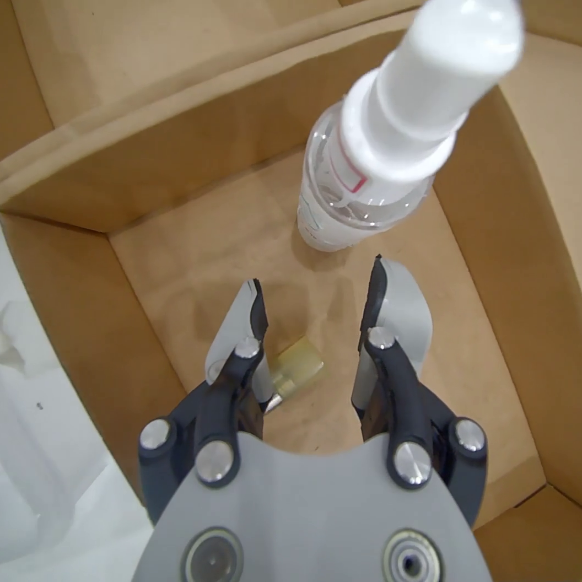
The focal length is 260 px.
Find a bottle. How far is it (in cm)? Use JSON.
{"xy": [375, 152], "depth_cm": 5.5}
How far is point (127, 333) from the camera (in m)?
0.138
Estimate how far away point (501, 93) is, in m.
0.111
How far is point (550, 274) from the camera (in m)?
0.129
